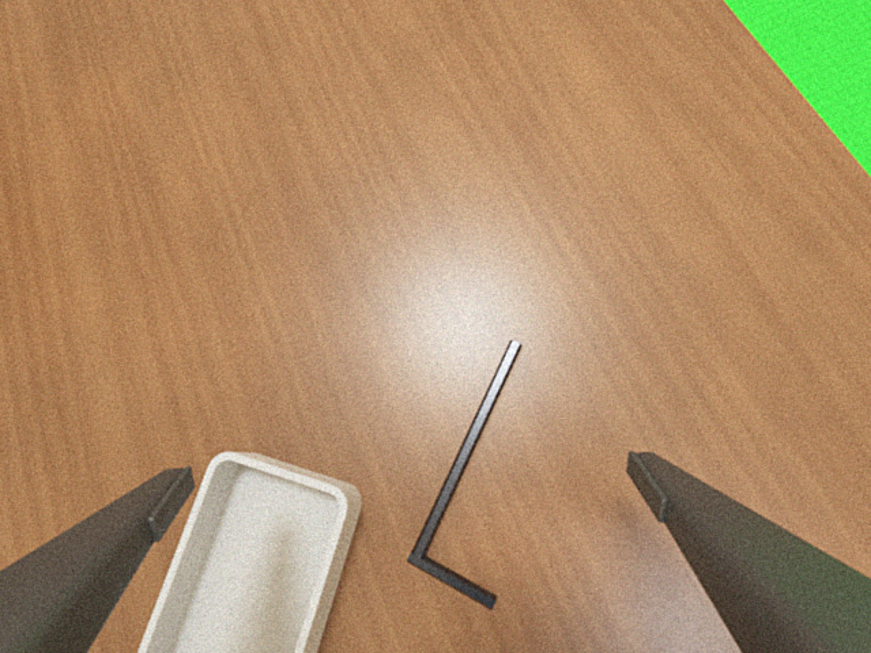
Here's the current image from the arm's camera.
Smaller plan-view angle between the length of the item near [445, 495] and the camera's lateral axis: 64 deg
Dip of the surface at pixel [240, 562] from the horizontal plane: 0 deg
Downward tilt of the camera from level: 73 deg
